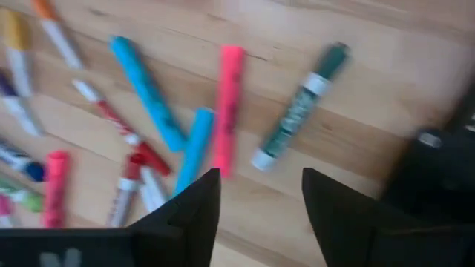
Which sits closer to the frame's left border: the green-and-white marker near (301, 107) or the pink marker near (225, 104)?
the pink marker
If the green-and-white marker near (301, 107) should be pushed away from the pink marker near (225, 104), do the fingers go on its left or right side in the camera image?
left
